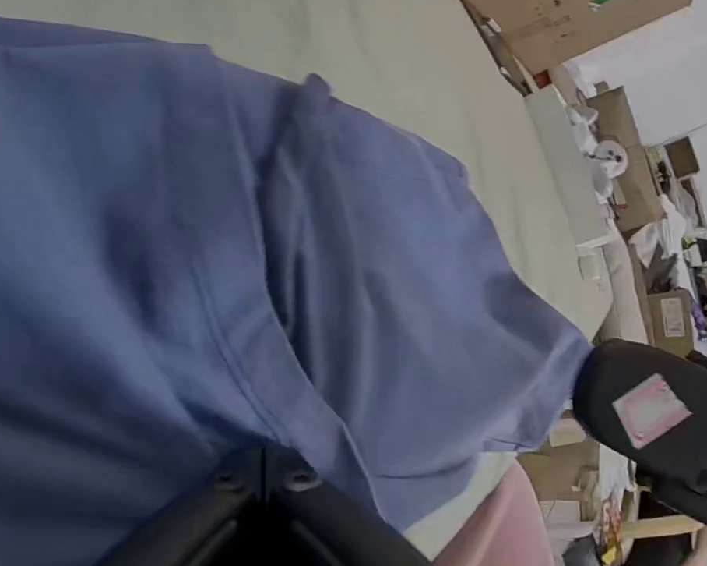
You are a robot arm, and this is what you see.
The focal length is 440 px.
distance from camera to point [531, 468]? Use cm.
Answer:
111
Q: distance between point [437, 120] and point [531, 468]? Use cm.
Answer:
109
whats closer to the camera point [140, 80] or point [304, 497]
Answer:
point [304, 497]
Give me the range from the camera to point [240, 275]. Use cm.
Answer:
13
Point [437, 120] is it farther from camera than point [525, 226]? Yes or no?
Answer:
No.
